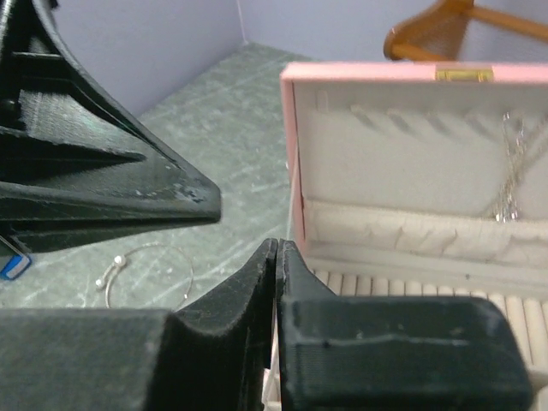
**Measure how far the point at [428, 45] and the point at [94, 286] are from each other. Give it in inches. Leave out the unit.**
20

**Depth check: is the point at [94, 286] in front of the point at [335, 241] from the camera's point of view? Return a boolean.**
False

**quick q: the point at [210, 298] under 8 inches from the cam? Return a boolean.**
True

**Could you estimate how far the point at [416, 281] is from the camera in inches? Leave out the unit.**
13

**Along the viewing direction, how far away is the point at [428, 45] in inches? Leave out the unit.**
17

